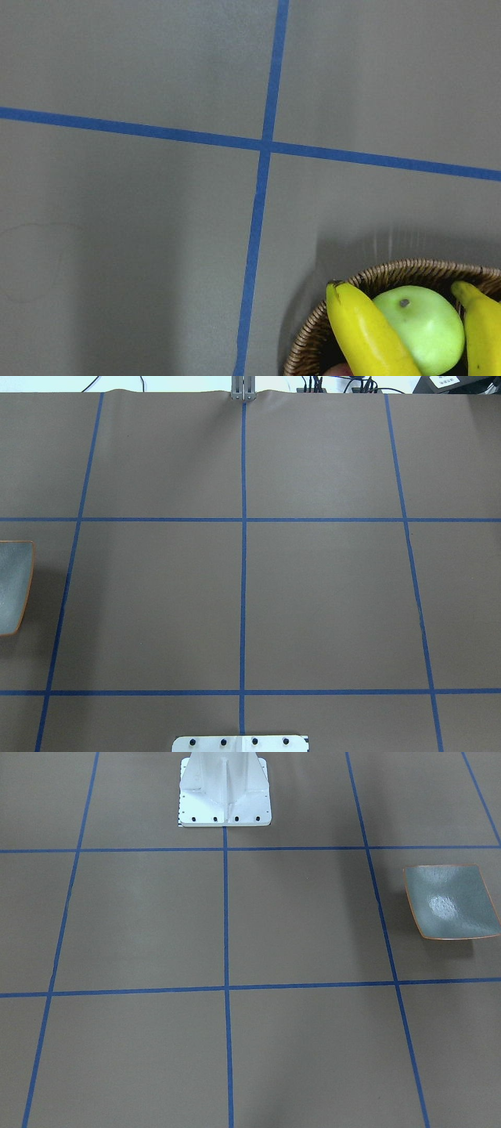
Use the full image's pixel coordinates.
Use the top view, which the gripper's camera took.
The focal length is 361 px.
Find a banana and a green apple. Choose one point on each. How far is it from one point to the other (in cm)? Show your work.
Banana: at (363, 328), depth ≈ 25.4 cm
Green apple: at (415, 321), depth ≈ 27.6 cm
Gap in the image plane ≈ 4.7 cm
Depth gap = 27.6 - 25.4 = 2.2 cm
Total distance = √(gap in the image plane² + depth gap²) = √(4.7² + 2.2²) = 5.2 cm
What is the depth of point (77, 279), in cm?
31.9
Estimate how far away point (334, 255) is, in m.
0.336
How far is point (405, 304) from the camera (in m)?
0.288
